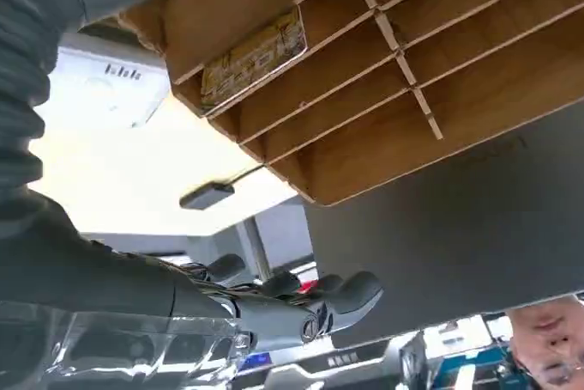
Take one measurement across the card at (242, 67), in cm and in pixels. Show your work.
Real size ~ 5.5 cm
Edge pixels: (200, 95), (304, 26)
Apparent size = sqrt((304 - 200)**2 + (95 - 26)**2) = 125 px
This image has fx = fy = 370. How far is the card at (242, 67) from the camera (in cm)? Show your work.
Distance = focal length * real size / apparent size = 370 * 5.5 / 125 = 16.3 cm
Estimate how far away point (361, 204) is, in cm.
35.6
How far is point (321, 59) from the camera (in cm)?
21.0
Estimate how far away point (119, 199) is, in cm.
47.5
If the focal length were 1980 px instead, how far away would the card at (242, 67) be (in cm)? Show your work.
Distance = focal length * real size / apparent size = 1980 * 5.5 / 125 = 87.1 cm
